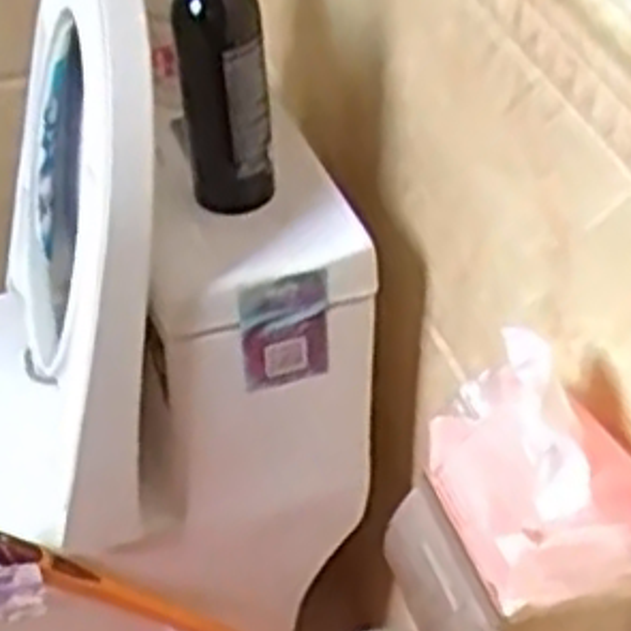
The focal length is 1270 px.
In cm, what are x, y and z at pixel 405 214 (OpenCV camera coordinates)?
(7.3, -8.1, 105.8)

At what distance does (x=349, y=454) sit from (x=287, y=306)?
190 mm

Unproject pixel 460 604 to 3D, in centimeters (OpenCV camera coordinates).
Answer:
(9.2, 18.1, 78.9)

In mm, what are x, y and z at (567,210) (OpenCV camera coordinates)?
(159, -65, 820)

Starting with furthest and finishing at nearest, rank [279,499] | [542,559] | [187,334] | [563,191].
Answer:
[279,499] > [187,334] > [563,191] > [542,559]

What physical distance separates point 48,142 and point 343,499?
402 mm

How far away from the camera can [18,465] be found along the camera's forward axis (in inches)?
46.57

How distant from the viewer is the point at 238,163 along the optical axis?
3.203 ft

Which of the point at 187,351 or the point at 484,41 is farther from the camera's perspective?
the point at 187,351

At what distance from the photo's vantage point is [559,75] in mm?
781

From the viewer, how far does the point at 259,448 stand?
106.3cm

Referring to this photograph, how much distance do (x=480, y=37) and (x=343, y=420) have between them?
0.354m

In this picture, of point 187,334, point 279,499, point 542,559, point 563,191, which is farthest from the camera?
point 279,499

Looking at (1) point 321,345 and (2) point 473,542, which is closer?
(2) point 473,542

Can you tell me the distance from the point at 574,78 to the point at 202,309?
0.338 metres

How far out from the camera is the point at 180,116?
1.026m

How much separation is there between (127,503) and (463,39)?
452 mm

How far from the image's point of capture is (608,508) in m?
0.749

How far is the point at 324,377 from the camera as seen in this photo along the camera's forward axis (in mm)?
1044

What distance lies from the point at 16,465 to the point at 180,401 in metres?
0.264

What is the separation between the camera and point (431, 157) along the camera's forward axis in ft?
3.243

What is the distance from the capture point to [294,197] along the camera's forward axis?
38.80 inches
